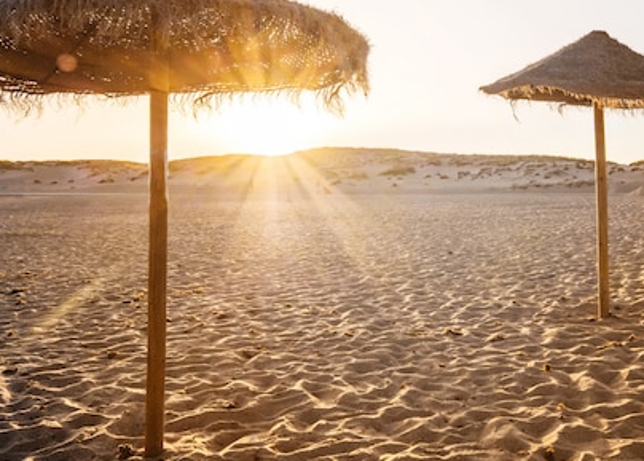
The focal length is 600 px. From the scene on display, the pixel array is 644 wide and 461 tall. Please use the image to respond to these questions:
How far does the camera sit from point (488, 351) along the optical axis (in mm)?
6064

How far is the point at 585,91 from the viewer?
20.8 ft

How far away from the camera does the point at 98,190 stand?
50336 millimetres

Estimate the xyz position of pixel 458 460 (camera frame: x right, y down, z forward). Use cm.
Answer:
(89, 148, 392)

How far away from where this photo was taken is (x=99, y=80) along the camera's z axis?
494 centimetres

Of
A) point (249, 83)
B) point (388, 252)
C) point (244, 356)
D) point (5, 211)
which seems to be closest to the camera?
point (249, 83)

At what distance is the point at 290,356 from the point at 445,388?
1718 millimetres

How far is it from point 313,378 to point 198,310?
11.0 ft

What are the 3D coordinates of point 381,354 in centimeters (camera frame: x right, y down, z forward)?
(62, 125, 613)

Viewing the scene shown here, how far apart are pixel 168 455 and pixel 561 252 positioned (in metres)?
10.3

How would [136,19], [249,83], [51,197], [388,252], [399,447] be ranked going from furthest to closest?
1. [51,197]
2. [388,252]
3. [249,83]
4. [399,447]
5. [136,19]

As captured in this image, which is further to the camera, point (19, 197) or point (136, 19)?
point (19, 197)

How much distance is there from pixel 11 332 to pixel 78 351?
139 cm

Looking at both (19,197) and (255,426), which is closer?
(255,426)

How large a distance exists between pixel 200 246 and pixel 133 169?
5452cm

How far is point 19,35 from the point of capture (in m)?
3.54

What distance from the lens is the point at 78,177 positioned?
63.3 meters

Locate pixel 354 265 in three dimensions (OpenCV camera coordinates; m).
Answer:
(0.67, 0.68, 11.92)

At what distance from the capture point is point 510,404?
4.71 m

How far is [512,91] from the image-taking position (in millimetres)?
7165

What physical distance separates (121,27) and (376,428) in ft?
10.4

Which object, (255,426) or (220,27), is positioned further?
(255,426)

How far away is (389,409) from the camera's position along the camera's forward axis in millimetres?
4772
